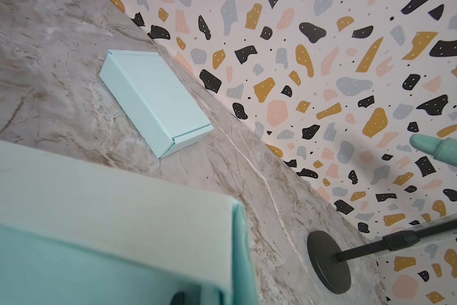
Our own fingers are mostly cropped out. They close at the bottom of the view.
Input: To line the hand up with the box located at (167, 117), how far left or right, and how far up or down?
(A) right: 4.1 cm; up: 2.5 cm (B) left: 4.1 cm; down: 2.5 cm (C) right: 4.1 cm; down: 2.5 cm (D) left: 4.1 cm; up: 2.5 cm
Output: D
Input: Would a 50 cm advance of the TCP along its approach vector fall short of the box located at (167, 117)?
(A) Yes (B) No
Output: B
